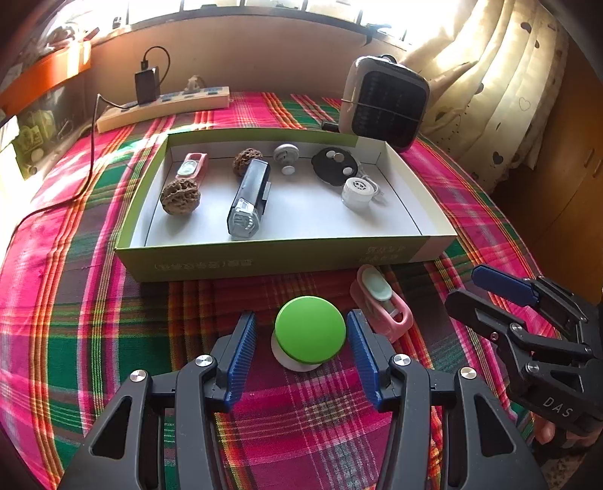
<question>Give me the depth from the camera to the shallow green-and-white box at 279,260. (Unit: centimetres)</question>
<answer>The depth is 13.6 centimetres.</answer>
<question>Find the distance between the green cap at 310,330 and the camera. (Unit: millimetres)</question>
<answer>Its depth is about 103 millimetres.</answer>
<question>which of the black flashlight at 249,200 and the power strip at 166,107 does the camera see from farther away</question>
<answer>The power strip, it's more distant.</answer>
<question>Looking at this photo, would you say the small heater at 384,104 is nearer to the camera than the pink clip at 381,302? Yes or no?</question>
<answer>No</answer>
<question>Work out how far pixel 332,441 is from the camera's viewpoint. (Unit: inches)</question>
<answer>Looks like 3.7 inches.</answer>
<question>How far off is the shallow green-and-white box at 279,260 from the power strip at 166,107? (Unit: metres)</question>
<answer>About 0.359 metres apart.</answer>
